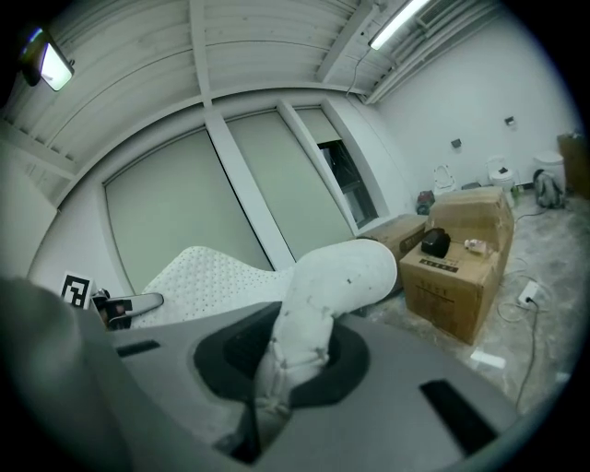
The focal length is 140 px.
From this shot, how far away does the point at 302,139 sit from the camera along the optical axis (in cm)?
154.8

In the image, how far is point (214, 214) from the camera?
1.326 m

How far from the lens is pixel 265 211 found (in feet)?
4.360

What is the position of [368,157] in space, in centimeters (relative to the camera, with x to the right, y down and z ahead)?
(121.8, -121.4, 180.4)

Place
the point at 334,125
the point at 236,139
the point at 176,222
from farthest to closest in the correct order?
the point at 334,125, the point at 236,139, the point at 176,222

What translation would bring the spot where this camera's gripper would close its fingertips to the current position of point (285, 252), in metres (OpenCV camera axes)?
(-0.029, 0.105, 1.258)

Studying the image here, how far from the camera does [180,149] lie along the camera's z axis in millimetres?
1215

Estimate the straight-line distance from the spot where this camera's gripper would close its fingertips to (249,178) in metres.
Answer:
1.406

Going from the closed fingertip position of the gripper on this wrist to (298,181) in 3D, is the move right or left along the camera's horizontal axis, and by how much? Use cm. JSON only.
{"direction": "right", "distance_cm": 11.7}

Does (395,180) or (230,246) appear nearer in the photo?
(230,246)

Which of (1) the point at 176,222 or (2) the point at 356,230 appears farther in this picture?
(2) the point at 356,230

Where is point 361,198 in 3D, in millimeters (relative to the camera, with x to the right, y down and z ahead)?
(1201, -619, 2103)

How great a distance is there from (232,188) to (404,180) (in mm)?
2878

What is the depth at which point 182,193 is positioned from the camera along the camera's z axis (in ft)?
4.016

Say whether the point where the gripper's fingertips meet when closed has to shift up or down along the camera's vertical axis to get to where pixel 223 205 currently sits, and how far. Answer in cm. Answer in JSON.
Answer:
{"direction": "up", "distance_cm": 37.7}

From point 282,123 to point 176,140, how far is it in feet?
4.496

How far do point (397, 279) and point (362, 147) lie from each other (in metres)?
1.939

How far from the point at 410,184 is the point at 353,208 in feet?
4.793

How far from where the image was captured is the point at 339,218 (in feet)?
5.550

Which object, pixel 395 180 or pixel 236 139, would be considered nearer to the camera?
pixel 236 139

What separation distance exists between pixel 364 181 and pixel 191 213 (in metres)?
2.418

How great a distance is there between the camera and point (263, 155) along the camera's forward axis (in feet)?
4.887

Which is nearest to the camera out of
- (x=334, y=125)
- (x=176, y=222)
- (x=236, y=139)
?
(x=176, y=222)

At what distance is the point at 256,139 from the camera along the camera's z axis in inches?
58.23

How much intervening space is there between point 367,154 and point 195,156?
234.7 cm

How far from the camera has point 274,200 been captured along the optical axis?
1.492 m

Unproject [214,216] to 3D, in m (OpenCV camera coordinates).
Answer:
(-0.765, -0.205, 1.325)
